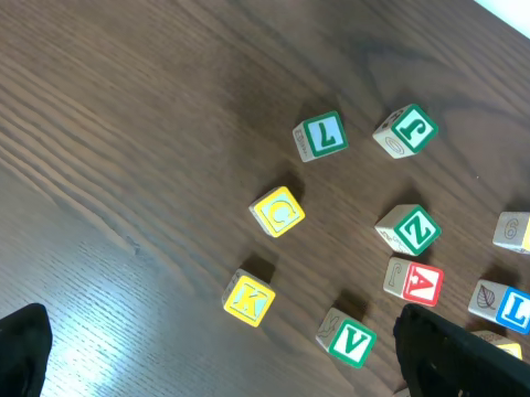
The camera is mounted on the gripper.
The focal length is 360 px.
(1) How far ahead of the fingertips, along the approach axis, is the light-wood cube near (528, 232) in m? Answer in a sentence.
Solution: Along the tool axis, the light-wood cube near (528, 232) sits beyond the tool tip by 0.176 m.
(2) I need the approach-axis distance from the fingertips to the yellow-faced cube near (277, 211). I need it in m. Answer in a sentence.
Solution: For the fingertips to be even with the yellow-faced cube near (277, 211), the arm must advance 0.172 m.
(3) In image terms, is the yellow-faced cube near (277, 211) left of the end effector?
Solution: no
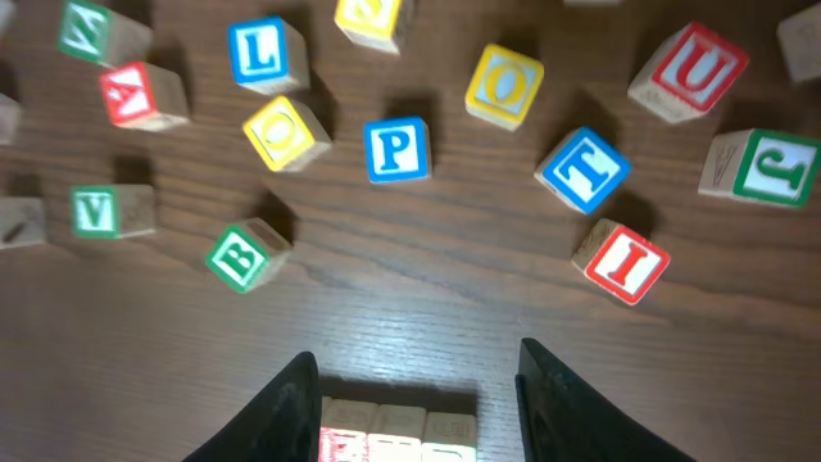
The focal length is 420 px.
(4) How far ahead of the fingertips, along the approach axis, is the light-wood cube near (21, 209) in m? Answer in a sentence.
Solution: Along the tool axis, the light-wood cube near (21, 209) sits beyond the tool tip by 0.175 m.
(5) I need the approach-axis distance from the fingertips to the yellow-faced cube near (286, 134). I need it in m. Answer in a sentence.
Solution: For the fingertips to be even with the yellow-faced cube near (286, 134), the arm must advance 0.145 m.
(6) In image terms, is the yellow-faced cube near (286, 134) left of the end effector?
Solution: yes
